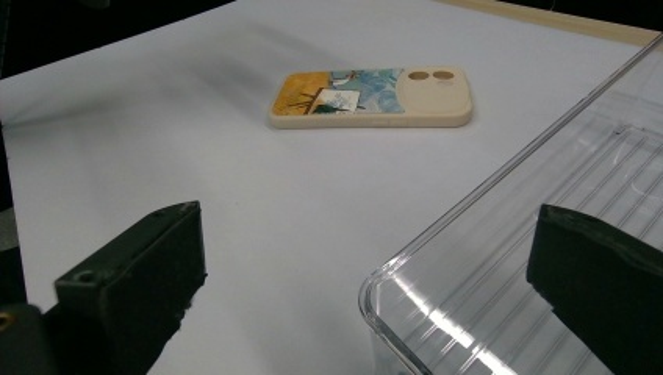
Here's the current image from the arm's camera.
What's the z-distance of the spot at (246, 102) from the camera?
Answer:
12.9 inches.
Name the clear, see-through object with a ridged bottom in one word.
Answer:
Container
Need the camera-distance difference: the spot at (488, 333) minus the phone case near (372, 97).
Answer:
-5.1 inches.
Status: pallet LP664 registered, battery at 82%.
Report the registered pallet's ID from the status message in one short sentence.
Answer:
The registered pallet's ID is LP664.
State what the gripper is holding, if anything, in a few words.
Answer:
Nothing, it is empty.
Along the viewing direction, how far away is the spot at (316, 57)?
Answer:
14.5 inches.
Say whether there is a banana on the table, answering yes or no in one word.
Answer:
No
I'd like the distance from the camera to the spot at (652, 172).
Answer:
8.0 inches.
